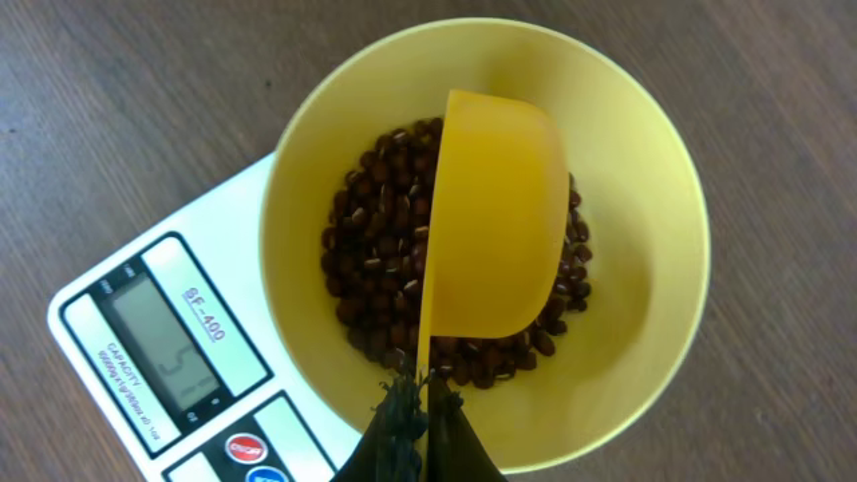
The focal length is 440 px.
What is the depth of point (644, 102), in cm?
12.2
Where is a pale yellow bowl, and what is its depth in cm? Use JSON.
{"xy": [549, 414], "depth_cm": 12.6}
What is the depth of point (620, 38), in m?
0.221
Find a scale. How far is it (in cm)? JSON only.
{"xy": [218, 415], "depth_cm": 16.2}
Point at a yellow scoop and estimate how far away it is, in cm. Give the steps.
Position in the image: (501, 185)
Opposite edges: (482, 336), (514, 100)
Size in the image = √((514 − 482)² + (336 − 100)²) = 238 px
Real size ≈ 6.4 cm
Distance from the camera = focal length × real size ÷ size in the image = 440 × 6.4 ÷ 238 = 11.8 cm
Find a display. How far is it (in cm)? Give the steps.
Position in the image: (174, 360)
Opposite edges: (124, 287), (197, 400)
Size in the image = √((197 − 124)² + (400 − 287)²) = 135 px
Real size ≈ 5.2 cm
Distance from the camera = focal length × real size ÷ size in the image = 440 × 5.2 ÷ 135 = 16.9 cm
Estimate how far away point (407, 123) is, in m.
0.152
